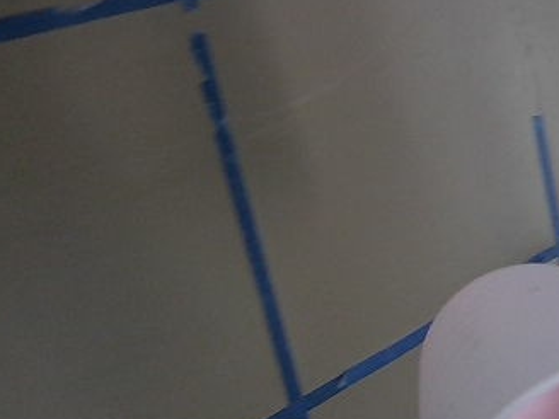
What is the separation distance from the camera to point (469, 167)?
51.8cm

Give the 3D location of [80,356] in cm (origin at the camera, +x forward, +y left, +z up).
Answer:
(39.1, 9.4, -7.1)

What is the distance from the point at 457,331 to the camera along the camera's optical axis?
177 mm

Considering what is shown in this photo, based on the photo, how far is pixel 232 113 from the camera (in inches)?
16.76

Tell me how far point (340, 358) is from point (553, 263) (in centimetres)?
19.9

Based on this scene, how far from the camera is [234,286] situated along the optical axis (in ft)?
1.417

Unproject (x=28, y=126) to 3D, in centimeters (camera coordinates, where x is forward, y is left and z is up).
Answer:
(37.3, 11.3, 3.7)

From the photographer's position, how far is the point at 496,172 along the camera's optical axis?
532mm

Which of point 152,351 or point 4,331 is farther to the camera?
point 152,351

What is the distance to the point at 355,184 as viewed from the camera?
0.470m

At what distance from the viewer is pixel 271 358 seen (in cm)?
44.6

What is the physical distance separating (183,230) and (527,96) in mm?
275

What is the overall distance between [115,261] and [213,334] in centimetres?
6.8

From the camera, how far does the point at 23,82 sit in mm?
371

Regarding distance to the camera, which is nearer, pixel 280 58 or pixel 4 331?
pixel 4 331

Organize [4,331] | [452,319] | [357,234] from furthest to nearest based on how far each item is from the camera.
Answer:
[357,234] → [4,331] → [452,319]

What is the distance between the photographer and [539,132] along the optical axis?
21.81 inches

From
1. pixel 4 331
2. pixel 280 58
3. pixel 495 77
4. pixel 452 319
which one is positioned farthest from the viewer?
pixel 495 77

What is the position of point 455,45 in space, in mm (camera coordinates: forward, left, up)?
(506, -114, 107)

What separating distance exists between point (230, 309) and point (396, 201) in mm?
127

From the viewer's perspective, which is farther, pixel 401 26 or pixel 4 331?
pixel 401 26

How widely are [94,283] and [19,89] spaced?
0.096 meters

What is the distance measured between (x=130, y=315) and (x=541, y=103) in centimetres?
32.8
